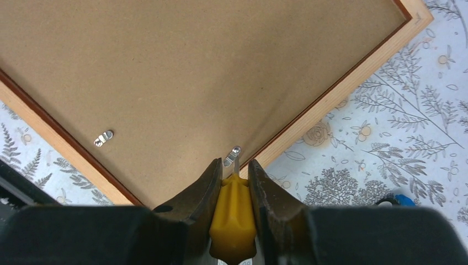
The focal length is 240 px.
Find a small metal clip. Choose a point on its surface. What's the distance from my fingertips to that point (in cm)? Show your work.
Where the fingertips would meet: pixel (235, 164), depth ≈ 14.9 cm
Small metal clip: pixel (104, 137), depth ≈ 23.5 cm
Forward = object depth - fingertip depth = 23.5 - 14.9 = 8.6 cm
Right of the fingertips ≈ -12.9 cm
Down from the fingertips ≈ -1.6 cm
Straight-line distance = √(forward² + right² + down²) = √(8.6² + (-12.9)² + (-1.6)²) = 15.6 cm
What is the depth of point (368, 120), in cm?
23.9
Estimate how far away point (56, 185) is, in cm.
25.4
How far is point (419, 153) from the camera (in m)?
0.24
